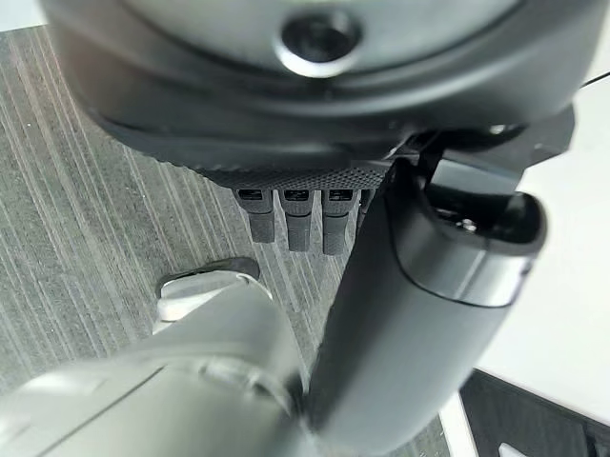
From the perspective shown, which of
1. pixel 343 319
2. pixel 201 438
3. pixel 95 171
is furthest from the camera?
pixel 95 171

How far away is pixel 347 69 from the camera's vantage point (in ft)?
0.158

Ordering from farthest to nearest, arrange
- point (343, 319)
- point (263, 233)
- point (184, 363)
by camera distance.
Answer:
point (263, 233), point (184, 363), point (343, 319)

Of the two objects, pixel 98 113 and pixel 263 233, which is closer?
pixel 98 113

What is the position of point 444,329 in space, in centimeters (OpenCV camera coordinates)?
(2.6, 1.8, 6.0)

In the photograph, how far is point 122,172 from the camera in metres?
0.518

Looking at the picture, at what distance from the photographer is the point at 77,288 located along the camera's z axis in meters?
0.512

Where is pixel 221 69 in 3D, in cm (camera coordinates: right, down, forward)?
(-1.7, -2.9, 4.9)

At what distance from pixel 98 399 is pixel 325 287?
21.52 inches

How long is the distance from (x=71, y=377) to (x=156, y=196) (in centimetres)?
45.7

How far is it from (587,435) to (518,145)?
56.7 cm

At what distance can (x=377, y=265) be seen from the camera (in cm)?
6.3

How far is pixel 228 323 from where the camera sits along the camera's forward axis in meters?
0.199

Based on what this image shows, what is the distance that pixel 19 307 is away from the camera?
488mm

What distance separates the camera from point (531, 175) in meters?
0.366

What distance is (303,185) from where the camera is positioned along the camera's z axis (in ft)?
0.352

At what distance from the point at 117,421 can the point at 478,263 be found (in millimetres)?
128

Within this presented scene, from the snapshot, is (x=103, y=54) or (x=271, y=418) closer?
(x=103, y=54)

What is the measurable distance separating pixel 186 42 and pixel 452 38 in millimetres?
41

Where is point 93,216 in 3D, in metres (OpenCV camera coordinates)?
(-0.397, -0.043, 0.511)

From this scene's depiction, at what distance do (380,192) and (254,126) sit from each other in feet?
0.102

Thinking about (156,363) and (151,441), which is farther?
(156,363)

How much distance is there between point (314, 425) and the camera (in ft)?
0.319
